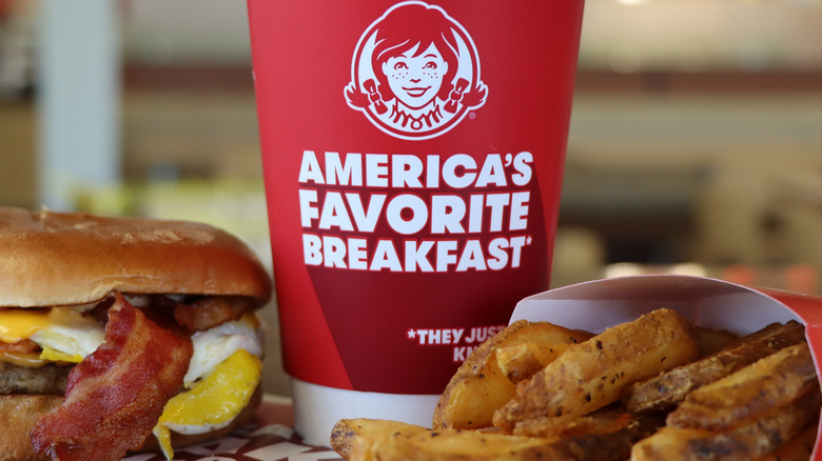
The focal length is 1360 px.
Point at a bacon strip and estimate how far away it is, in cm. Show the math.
Pixel: (211, 312)
Edges: (174, 319), (252, 303)
Size in pixels = √((252 − 174)² + (319 − 303)²) = 80 px
Actual size ≈ 2.1 cm
Depth = focal length × actual size / size in pixels = 1360 × 2.1 / 80 = 35.7 cm
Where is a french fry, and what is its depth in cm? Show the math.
Pixel: (601, 369)
Edges: (493, 422), (689, 325)
Size in pixels = √((689 − 493)² + (422 − 325)²) = 219 px
Actual size ≈ 4.5 cm
Depth = focal length × actual size / size in pixels = 1360 × 4.5 / 219 = 27.9 cm
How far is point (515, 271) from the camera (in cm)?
33.2
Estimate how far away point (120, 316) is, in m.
0.326
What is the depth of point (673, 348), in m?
0.291
